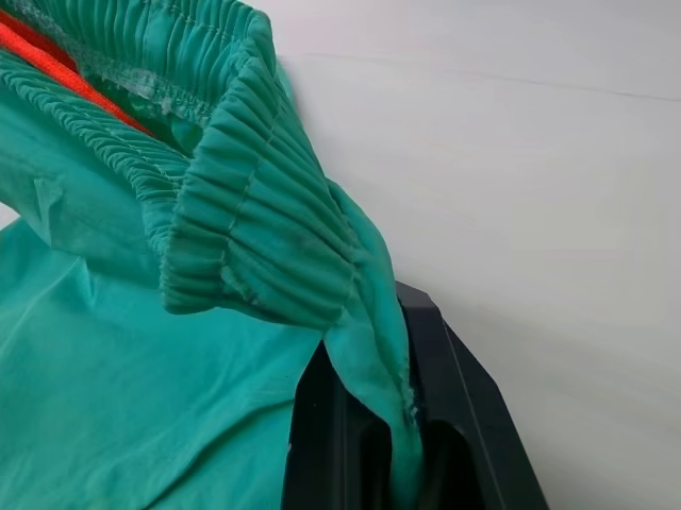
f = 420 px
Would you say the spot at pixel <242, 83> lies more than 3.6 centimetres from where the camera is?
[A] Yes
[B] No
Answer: [A]
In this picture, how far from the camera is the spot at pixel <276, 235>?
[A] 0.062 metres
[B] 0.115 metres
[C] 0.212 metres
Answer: [A]
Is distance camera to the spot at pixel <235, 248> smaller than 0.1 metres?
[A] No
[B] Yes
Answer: [B]
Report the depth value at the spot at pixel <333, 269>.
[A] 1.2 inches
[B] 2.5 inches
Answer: [B]
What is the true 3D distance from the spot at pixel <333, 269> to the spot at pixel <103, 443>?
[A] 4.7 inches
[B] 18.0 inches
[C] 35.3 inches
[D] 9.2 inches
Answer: [A]
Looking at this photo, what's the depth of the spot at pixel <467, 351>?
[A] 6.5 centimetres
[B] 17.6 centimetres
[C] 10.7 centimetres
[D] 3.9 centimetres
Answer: [A]
